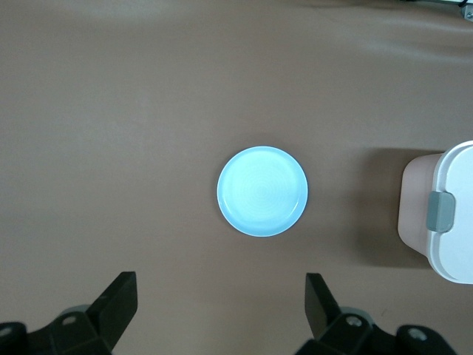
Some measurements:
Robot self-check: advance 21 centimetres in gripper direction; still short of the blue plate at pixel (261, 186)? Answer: Yes.
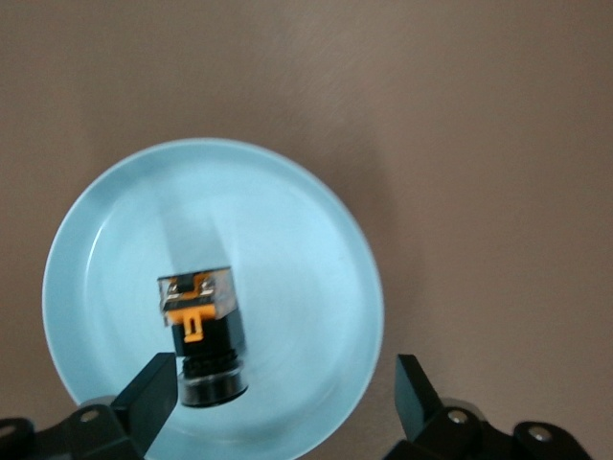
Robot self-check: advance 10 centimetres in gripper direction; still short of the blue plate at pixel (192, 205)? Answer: No.
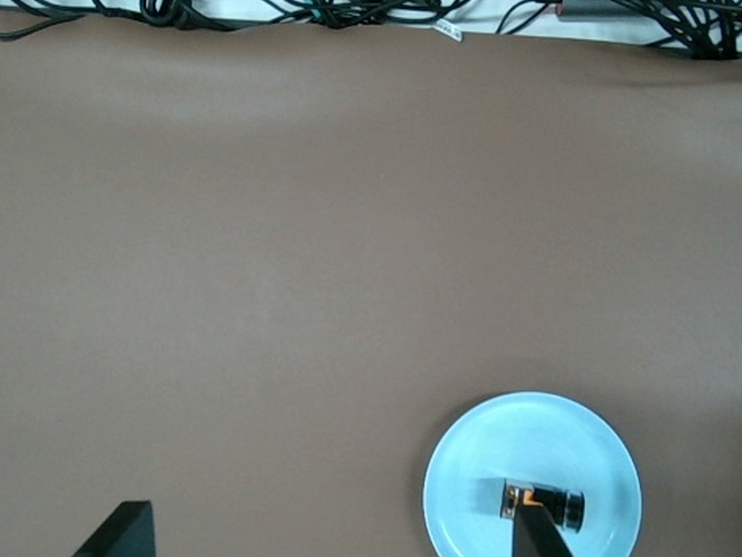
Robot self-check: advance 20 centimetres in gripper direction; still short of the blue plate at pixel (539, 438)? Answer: Yes.
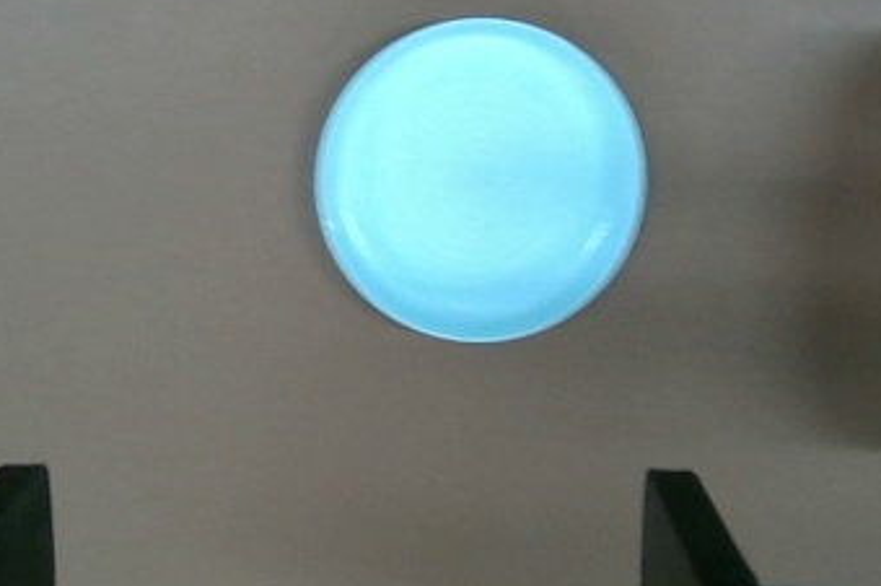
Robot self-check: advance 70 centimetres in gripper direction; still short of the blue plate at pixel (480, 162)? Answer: No.
